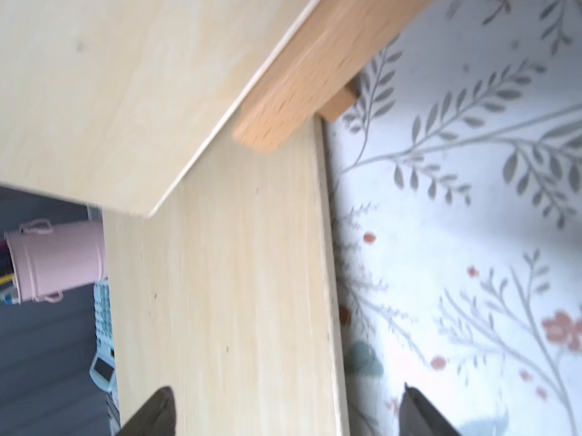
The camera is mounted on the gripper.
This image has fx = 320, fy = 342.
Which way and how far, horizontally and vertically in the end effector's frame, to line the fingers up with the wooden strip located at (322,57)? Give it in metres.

0.009 metres to the right, 0.087 metres up

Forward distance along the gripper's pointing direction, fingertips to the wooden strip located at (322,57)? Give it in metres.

0.051 metres

